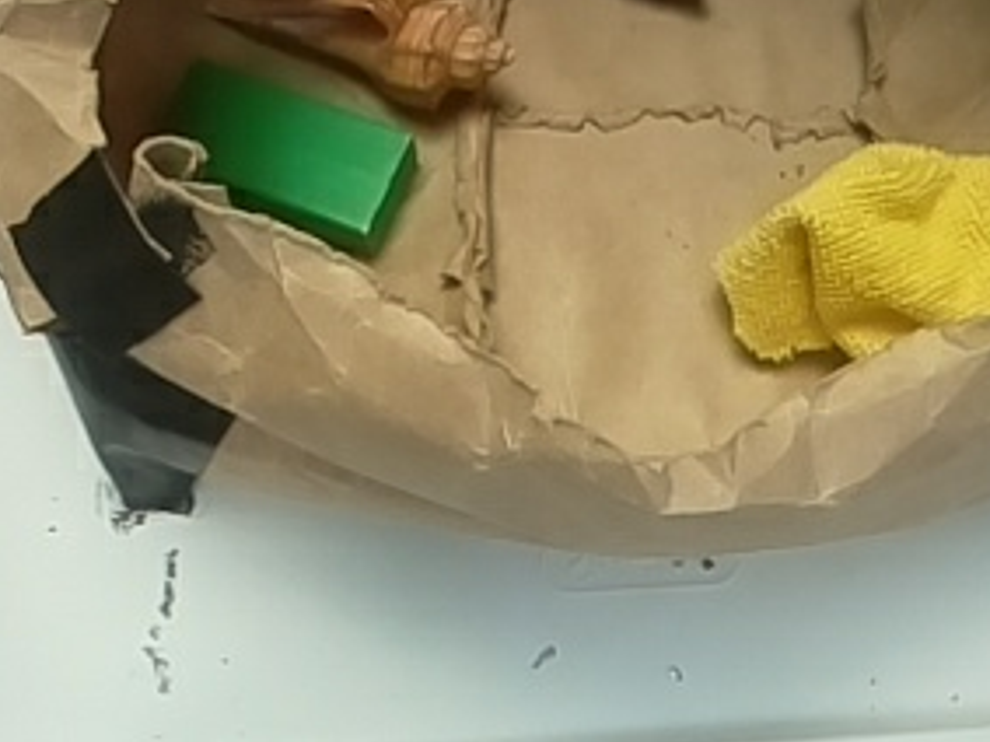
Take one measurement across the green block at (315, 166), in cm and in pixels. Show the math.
Physical size ≈ 6.2 cm
Endpoints: (174, 117), (399, 196)
Size in pixels = √((399 - 174)² + (196 - 117)²) = 238 px
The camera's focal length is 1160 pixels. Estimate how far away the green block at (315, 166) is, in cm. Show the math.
Depth = focal length × physical size / size in pixels = 1160 × 6.2 / 238 = 30.2 cm
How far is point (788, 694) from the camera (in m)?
0.286
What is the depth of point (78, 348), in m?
0.196
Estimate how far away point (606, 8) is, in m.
0.304
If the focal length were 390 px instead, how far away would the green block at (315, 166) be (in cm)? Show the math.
Depth = focal length × physical size / size in pixels = 390 × 6.2 / 238 = 10.2 cm
